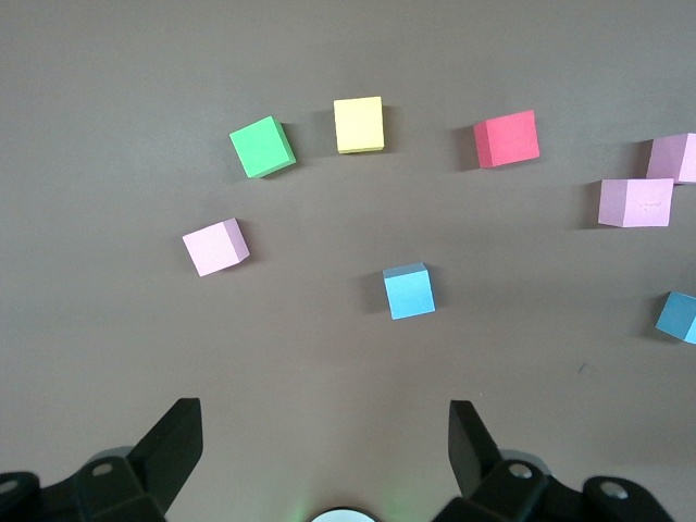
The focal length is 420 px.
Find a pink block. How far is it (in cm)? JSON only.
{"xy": [215, 247], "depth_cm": 57.0}
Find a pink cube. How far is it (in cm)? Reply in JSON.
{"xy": [629, 201], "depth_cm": 55.1}
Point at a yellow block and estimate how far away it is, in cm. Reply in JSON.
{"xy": [359, 114], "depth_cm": 53.6}
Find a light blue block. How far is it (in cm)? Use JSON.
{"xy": [409, 293], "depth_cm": 57.9}
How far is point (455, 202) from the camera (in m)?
0.615
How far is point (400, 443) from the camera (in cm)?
69.2
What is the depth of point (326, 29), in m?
0.572
